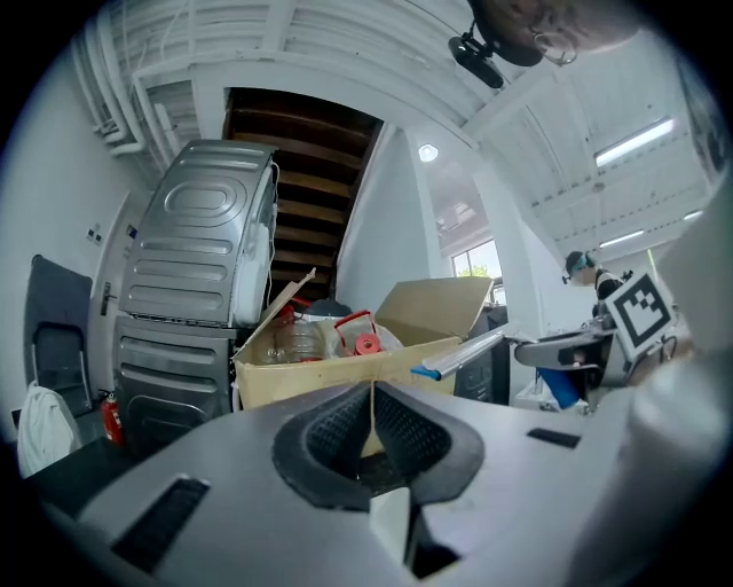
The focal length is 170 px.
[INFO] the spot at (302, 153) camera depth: 1.13 m
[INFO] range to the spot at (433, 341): 0.53 m
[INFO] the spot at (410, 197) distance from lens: 0.95 m
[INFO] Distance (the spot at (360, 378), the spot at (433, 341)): 0.31 m
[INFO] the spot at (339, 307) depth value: 1.27 m
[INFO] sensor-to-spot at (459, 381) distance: 0.86 m
